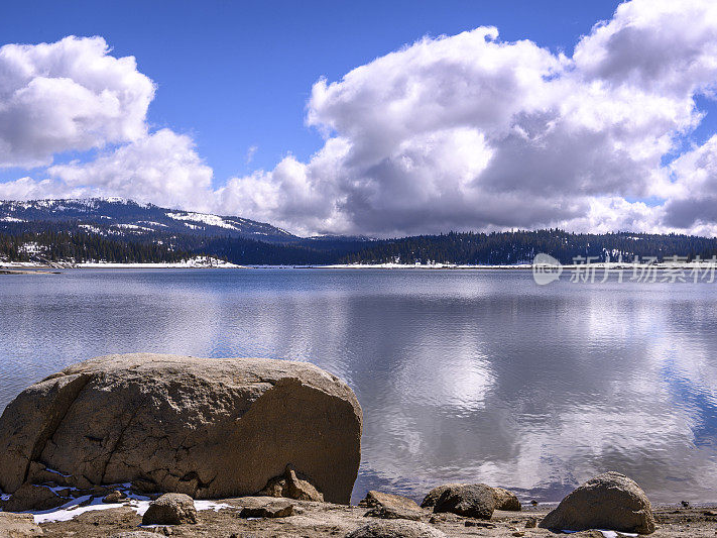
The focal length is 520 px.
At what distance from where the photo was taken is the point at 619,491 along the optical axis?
8.46 m

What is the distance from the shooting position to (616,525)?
8260 millimetres

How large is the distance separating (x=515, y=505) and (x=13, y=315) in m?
53.3

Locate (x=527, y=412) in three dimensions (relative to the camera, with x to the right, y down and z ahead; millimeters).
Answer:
(6068, 5144, 18782)

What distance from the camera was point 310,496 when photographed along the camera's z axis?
1020 centimetres

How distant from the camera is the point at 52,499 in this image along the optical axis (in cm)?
884

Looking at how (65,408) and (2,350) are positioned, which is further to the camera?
(2,350)

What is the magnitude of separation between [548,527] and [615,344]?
3074 centimetres

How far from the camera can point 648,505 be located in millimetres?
8462

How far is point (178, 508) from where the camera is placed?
7789mm

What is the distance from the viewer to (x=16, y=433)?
946cm

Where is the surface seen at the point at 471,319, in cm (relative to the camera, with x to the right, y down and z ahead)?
(1104, 497, 5121)

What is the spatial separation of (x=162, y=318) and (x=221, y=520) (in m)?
44.1

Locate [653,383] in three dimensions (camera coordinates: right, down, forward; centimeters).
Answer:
(1336, 517, 2377)

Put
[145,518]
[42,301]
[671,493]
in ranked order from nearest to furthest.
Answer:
[145,518]
[671,493]
[42,301]

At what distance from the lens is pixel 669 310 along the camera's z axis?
62.0 m

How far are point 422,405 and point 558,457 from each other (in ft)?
19.9

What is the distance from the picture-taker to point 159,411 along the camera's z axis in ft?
32.0

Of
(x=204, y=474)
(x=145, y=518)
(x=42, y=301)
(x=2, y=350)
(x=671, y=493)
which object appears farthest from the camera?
(x=42, y=301)

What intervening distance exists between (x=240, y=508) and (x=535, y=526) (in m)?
4.96

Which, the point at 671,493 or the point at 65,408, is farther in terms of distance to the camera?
the point at 671,493

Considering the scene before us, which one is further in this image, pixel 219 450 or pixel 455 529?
pixel 219 450

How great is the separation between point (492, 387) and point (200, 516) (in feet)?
54.8
